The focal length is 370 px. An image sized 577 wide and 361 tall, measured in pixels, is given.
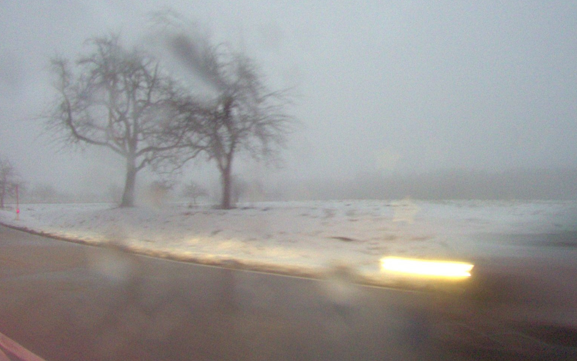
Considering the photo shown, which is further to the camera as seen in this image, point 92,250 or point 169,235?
point 169,235

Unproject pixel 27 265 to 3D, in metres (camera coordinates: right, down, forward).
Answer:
(-6.25, 1.97, 8.79)

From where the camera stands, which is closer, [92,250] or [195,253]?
[195,253]

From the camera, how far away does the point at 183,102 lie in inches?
88.8

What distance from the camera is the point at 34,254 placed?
1054cm

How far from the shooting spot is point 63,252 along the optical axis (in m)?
10.9

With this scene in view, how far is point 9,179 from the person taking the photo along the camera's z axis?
52582 millimetres

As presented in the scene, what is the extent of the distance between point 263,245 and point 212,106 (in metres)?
9.34

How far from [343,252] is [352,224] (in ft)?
3.57

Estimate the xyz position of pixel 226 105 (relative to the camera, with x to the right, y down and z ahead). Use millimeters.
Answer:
(-402, -471, 2425)

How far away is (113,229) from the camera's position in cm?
1775

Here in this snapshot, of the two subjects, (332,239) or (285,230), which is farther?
(285,230)

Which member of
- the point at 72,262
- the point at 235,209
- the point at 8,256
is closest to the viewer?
the point at 72,262

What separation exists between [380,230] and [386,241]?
1.68ft

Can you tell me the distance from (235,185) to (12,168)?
49.5 m

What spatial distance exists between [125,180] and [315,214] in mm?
13441

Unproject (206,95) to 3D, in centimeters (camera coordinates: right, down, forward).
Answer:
(-52, -52, 236)

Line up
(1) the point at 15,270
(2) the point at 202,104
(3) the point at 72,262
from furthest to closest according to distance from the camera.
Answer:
(3) the point at 72,262 → (1) the point at 15,270 → (2) the point at 202,104

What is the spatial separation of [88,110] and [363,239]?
576 inches

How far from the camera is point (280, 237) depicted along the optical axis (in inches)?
450

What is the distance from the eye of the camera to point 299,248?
10518mm

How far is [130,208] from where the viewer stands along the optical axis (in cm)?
2118

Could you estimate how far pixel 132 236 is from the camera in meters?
15.7
